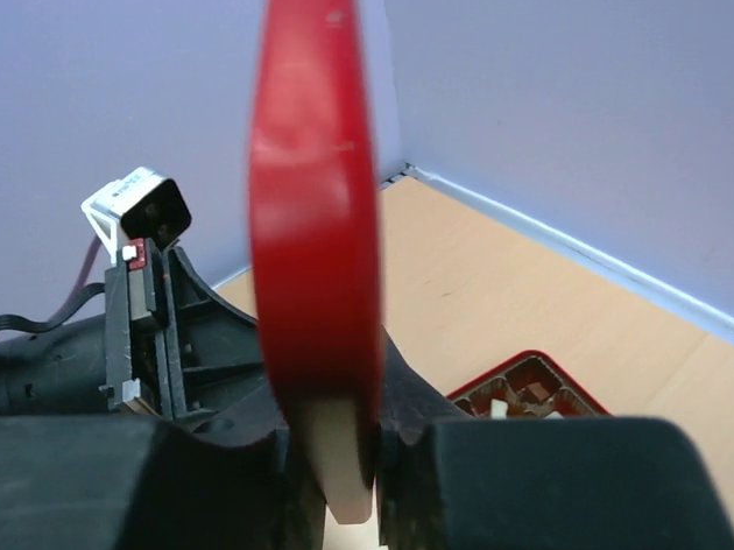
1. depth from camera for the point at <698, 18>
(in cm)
39.8 centimetres from the camera.
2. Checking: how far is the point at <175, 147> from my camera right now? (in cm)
About 61.0 centimetres from the camera.
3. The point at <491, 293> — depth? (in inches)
23.2 inches.
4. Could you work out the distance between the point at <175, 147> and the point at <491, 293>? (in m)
Approximately 0.456 metres.
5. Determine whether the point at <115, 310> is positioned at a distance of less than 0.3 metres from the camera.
yes
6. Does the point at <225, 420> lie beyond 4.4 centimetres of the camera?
yes
